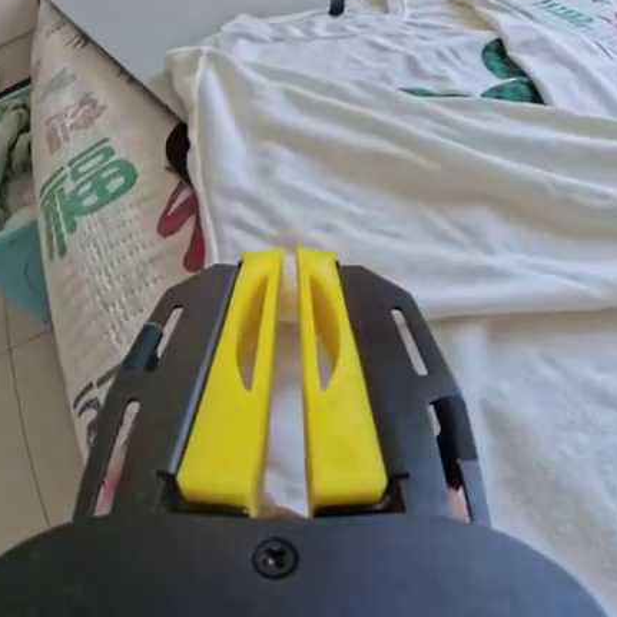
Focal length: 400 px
Q1. Camera-to-surface at x=82, y=135 range? I need it in centimetres. Reply in plain English.
A1. That's 38.2 centimetres.

Q2. Camera-to-surface at x=597, y=70 range? I need it in centimetres. Reply in plain English.
A2. That's 36.6 centimetres.

Q3. Camera-to-surface at x=557, y=378 range? I need it in centimetres. Reply in plain English.
A3. That's 20.1 centimetres.

Q4. Camera-to-surface at x=546, y=149 range? I need it in centimetres. Reply in plain English.
A4. That's 28.9 centimetres.

Q5. Camera-to-surface at x=420, y=7 range? I need it in centimetres. Reply in plain English.
A5. That's 49.1 centimetres.

Q6. Camera-to-surface at x=29, y=40 range? I need it in centimetres. Reply in plain English.
A6. That's 120.2 centimetres.

